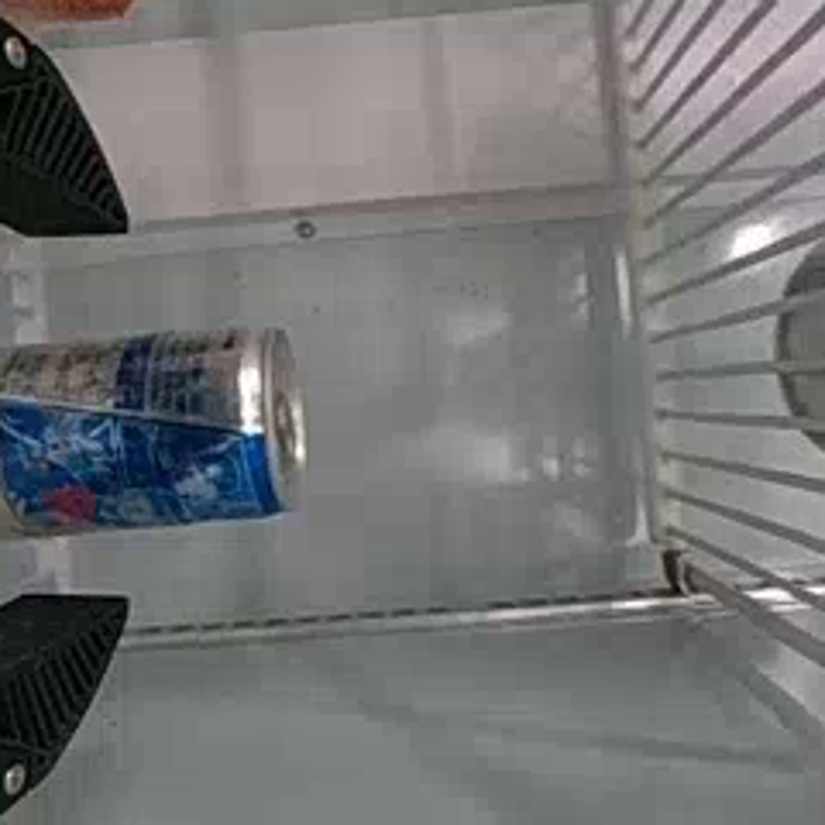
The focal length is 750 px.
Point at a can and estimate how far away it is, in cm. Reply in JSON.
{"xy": [132, 434], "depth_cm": 18.3}
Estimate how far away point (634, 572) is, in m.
0.347
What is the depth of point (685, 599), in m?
0.309
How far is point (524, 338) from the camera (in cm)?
34.8
